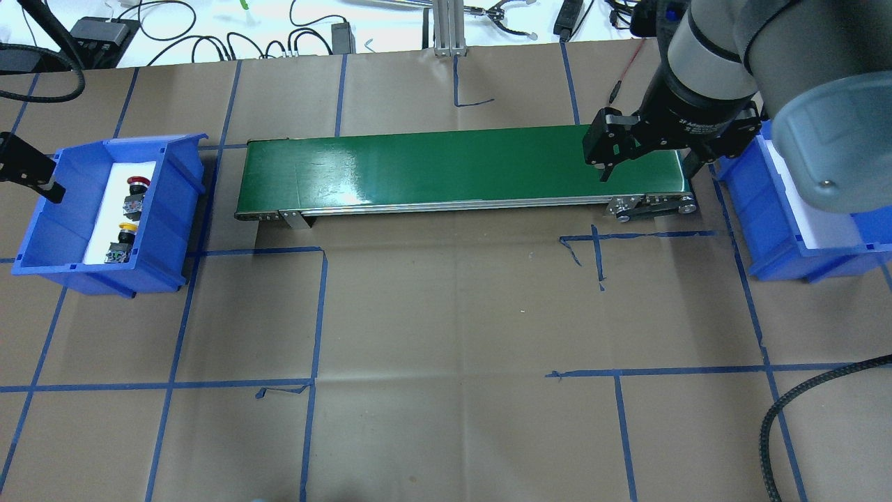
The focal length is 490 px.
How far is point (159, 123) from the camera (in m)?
1.042
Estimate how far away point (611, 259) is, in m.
0.860
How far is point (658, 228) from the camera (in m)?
0.872
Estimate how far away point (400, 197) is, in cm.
85.0
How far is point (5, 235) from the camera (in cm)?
94.6
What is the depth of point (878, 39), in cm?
22.1
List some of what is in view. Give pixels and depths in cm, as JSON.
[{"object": "red mushroom push button", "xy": [139, 185], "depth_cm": 89.9}, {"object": "aluminium frame post", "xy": [448, 15], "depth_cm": 97.4}, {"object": "black power adapter", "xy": [343, 42], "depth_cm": 120.4}]
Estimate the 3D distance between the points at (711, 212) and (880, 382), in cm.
35.6
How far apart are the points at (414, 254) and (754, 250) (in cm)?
58.4
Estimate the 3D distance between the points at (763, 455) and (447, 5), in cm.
94.0
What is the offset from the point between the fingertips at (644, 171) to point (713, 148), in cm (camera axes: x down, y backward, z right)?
-1.4, 5.1, 4.8
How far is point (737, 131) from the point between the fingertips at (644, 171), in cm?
10.4
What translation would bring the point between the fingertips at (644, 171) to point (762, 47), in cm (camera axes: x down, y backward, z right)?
-2.2, 27.4, -4.7
